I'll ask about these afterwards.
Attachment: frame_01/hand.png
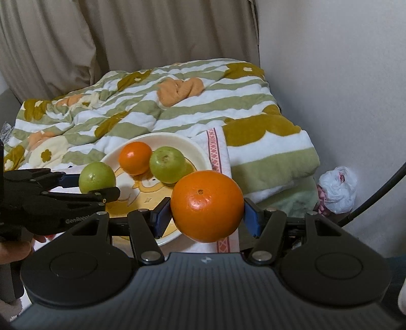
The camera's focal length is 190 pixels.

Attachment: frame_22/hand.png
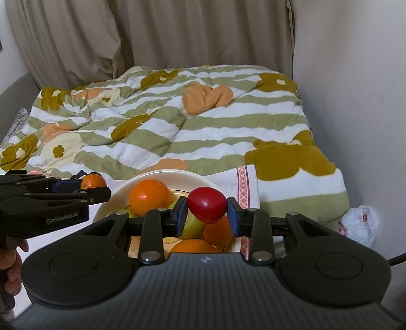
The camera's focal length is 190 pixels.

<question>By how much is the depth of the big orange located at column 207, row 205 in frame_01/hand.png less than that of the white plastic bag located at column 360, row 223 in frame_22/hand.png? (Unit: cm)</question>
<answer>29.7 cm</answer>
